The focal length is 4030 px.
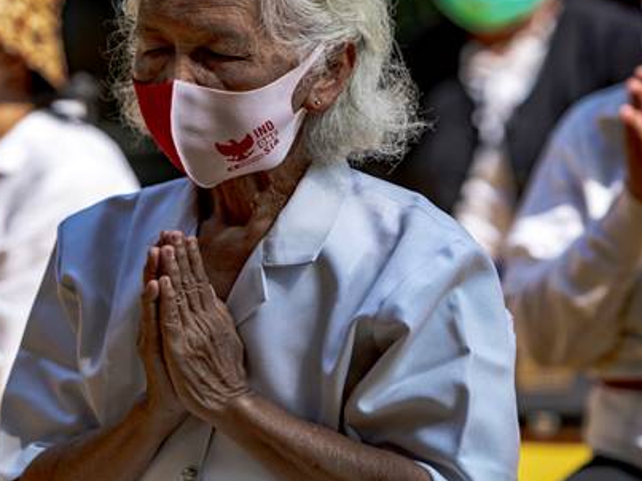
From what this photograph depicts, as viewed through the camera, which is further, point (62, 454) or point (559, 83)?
point (559, 83)

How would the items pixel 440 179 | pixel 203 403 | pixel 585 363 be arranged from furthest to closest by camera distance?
pixel 440 179
pixel 585 363
pixel 203 403

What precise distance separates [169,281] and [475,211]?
5.62 metres

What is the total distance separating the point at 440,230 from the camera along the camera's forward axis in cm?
558

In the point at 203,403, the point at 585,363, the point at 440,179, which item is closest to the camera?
the point at 203,403

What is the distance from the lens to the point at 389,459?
5.34 m

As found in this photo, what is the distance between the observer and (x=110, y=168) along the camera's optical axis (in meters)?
8.43

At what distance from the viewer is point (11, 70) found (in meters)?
8.77

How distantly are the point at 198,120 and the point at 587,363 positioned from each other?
2277 millimetres

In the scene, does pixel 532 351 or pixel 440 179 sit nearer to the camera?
pixel 532 351

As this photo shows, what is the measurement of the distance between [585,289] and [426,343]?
207 cm

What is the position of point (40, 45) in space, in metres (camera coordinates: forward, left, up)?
(8.75, 0.61, 0.42)

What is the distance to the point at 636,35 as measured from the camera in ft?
37.1

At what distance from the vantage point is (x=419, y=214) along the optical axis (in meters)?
5.61

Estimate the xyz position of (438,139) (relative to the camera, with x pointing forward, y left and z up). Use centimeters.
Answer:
(1155, -34, 29)

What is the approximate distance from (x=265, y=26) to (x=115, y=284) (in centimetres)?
59

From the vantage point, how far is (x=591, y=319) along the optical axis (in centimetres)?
746

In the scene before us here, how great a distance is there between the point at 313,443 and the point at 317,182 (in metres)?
0.54

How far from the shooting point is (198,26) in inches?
214

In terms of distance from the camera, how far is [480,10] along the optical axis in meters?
11.8

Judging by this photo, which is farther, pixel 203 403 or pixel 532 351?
pixel 532 351

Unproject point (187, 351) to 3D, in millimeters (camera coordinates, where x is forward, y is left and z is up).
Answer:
(5381, 179, -148)

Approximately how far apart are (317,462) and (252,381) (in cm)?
29
